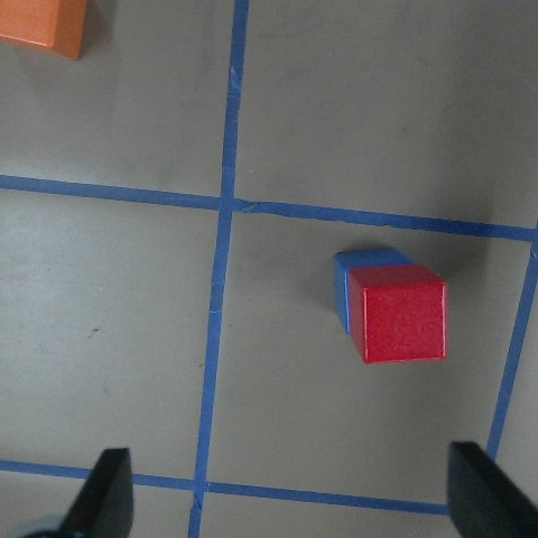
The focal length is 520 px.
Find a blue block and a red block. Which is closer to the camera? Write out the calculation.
Blue block: pixel (371, 258), depth ≈ 37.3 cm
Red block: pixel (398, 302), depth ≈ 30.4 cm
Comparison: 30.4 < 37.3
Closer to the camera: red block
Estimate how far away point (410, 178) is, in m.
0.38
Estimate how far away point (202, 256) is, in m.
0.40
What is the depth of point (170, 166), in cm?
38.5
